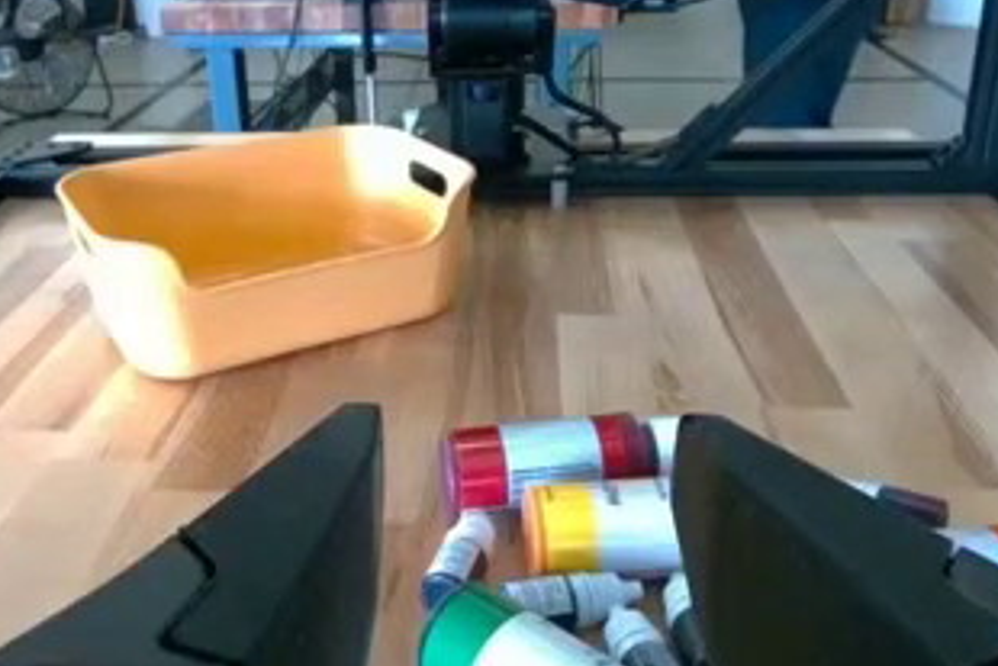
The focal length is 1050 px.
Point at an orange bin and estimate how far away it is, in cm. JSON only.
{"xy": [272, 242], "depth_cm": 64.1}
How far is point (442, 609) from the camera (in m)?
0.31
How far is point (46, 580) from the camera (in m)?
0.38
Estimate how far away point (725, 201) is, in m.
0.74
